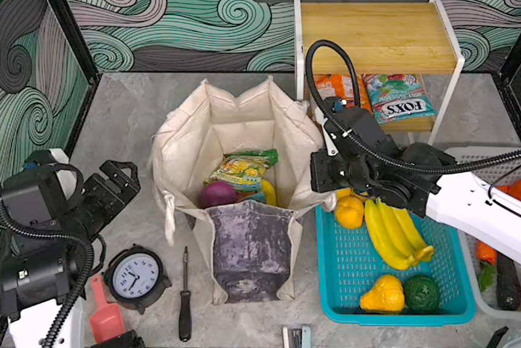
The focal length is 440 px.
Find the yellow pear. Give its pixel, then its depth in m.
(387, 294), 0.793 m
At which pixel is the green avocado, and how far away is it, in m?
(421, 294), 0.798 m
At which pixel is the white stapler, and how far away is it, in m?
(297, 341), 0.773 m
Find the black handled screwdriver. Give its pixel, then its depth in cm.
(185, 300), 83.6 cm
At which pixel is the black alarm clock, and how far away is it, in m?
(134, 276), 0.847 m
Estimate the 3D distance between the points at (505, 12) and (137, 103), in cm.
99.2
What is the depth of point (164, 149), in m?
0.785
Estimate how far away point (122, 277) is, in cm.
84.8
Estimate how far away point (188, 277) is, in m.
0.875
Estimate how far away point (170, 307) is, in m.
0.836
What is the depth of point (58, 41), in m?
1.108
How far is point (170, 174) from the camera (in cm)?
81.2
